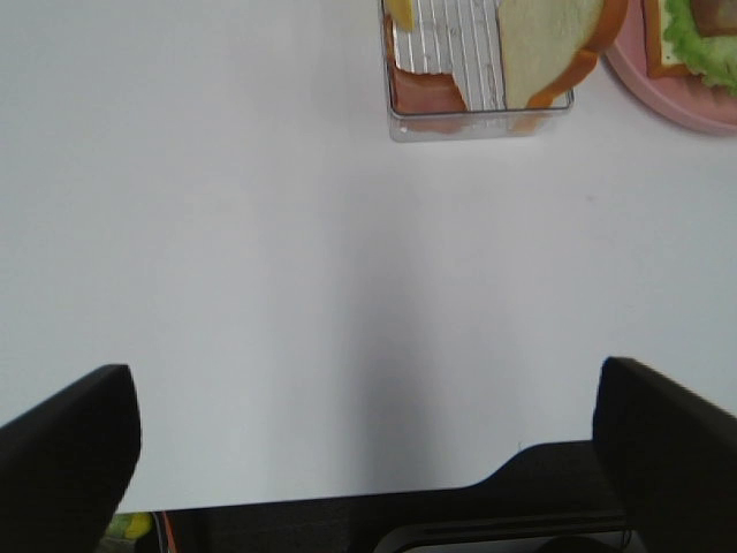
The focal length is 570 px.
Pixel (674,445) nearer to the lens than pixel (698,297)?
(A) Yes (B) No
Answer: (A)
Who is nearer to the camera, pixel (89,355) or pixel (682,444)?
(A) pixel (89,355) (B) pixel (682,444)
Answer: (B)
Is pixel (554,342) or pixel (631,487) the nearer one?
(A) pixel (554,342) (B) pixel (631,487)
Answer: (B)
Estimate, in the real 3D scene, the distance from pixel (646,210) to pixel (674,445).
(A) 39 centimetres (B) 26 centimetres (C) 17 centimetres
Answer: (A)
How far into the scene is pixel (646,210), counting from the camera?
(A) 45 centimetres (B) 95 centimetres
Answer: (A)
